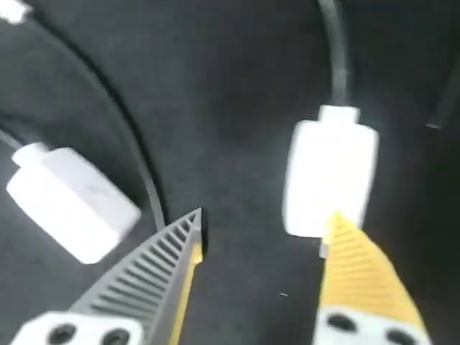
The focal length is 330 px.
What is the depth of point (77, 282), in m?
0.174
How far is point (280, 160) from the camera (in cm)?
15.0
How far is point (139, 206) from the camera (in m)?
0.159
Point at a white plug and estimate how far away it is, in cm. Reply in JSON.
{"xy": [60, 190], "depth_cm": 13.1}
